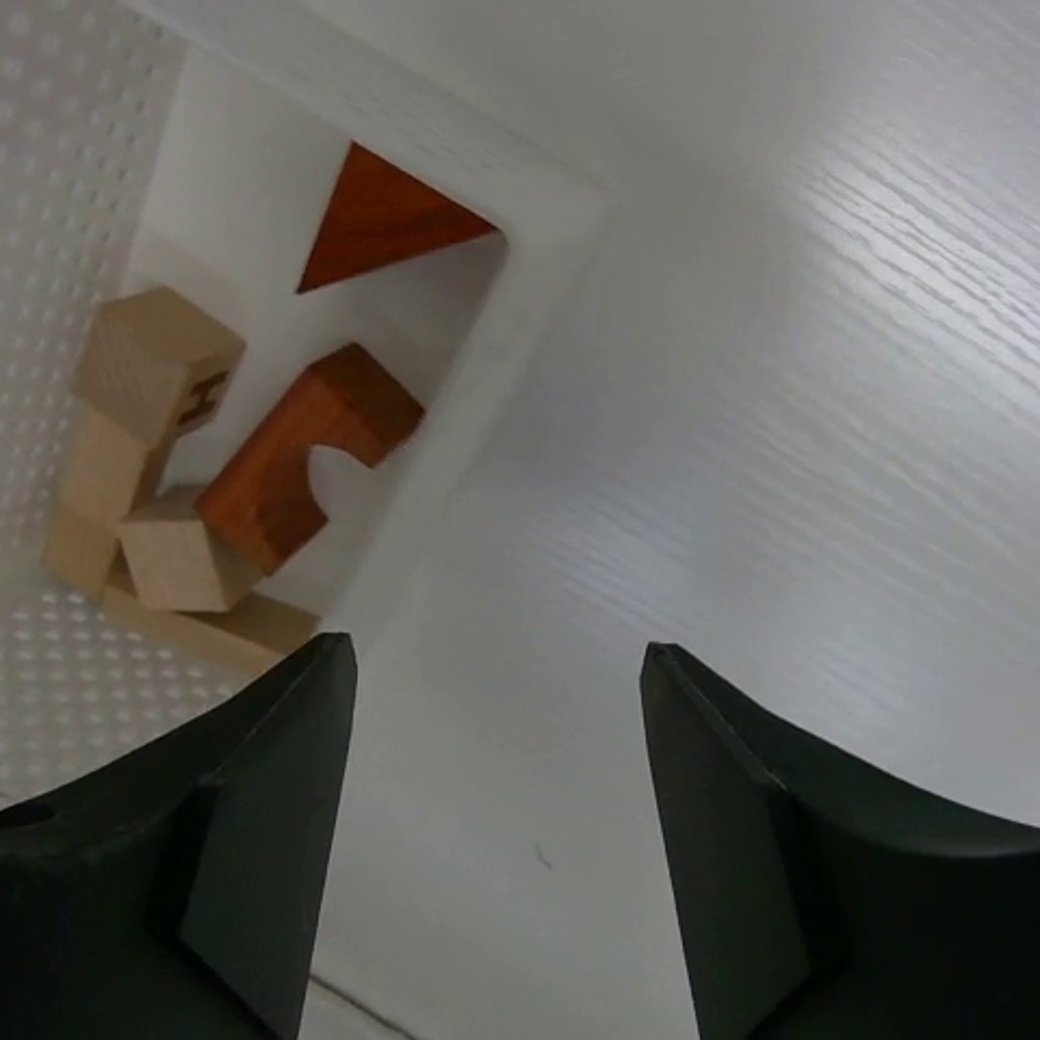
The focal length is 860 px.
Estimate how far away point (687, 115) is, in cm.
19.9
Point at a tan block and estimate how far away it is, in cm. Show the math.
Location: (157, 367)
Endpoints: (94, 323), (217, 407)
Apparent size = √((217 − 94)² + (407 − 323)²) = 149 px
Actual size ≈ 4.0 cm
Depth = focal length × actual size / apparent size = 860 × 4.0 / 149 = 23.1 cm
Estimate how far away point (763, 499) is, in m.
0.230
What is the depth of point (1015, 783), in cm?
24.6
